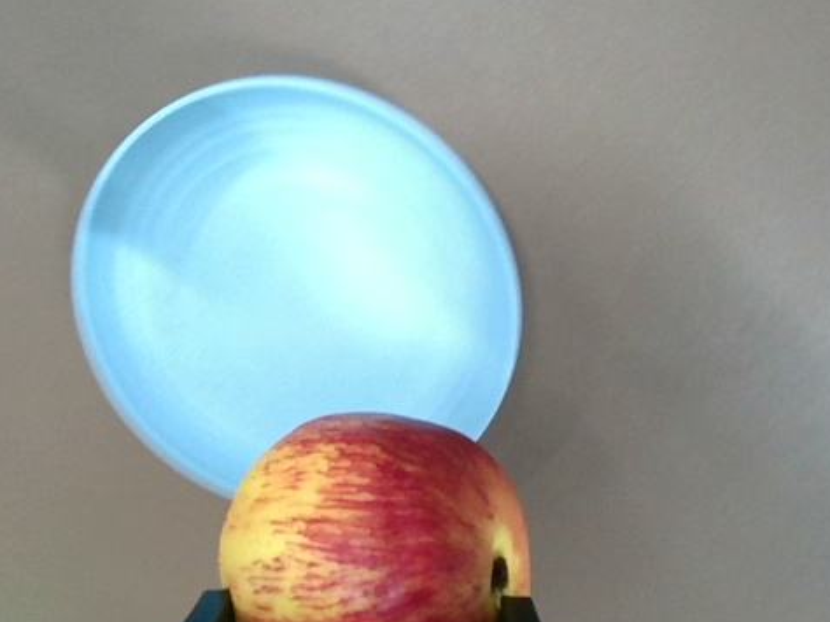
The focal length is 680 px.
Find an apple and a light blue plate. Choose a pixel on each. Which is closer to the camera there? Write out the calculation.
Apple: at (375, 544), depth ≈ 13.3 cm
Light blue plate: at (293, 260), depth ≈ 30.7 cm
Depths: 13.3 < 30.7
Closer to the camera: apple
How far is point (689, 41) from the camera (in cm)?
26.2
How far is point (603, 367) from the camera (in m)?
0.321
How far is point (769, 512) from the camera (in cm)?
34.5
